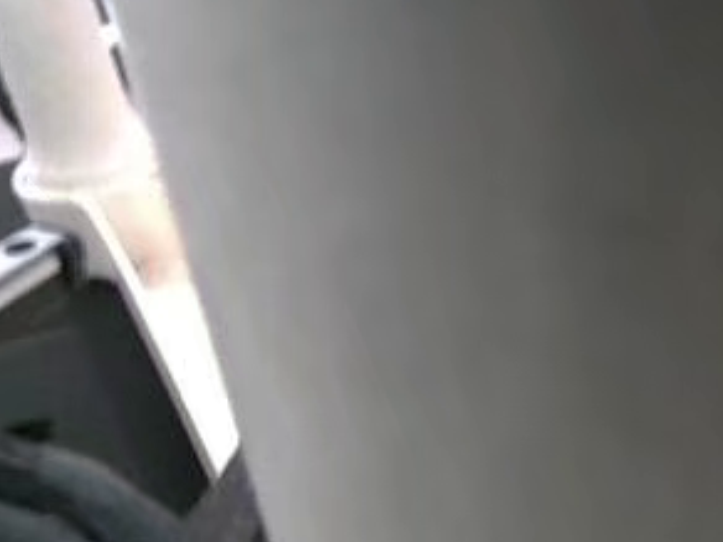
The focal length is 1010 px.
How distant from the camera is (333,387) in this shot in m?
0.052

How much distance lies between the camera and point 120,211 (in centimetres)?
35.9

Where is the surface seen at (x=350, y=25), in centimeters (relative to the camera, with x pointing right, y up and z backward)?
(0.0, 1.0, -4.1)

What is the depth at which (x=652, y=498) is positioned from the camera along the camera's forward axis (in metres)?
0.049

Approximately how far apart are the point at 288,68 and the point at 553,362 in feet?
0.059

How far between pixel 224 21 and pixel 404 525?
0.028m

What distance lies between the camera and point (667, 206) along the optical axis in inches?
1.63

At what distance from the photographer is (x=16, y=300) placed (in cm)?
23.7

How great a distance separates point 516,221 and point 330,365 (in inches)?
0.52

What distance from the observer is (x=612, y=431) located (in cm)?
4.7

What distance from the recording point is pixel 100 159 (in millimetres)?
375

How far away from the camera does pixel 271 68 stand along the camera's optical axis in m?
0.044

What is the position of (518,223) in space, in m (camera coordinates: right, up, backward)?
(0.007, 0.002, -0.043)

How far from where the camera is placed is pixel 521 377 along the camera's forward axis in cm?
4.7

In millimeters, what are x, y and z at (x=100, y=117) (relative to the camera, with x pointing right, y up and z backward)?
(-93, 56, -379)

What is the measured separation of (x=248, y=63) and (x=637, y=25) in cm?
1.7

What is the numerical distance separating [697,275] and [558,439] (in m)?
0.011
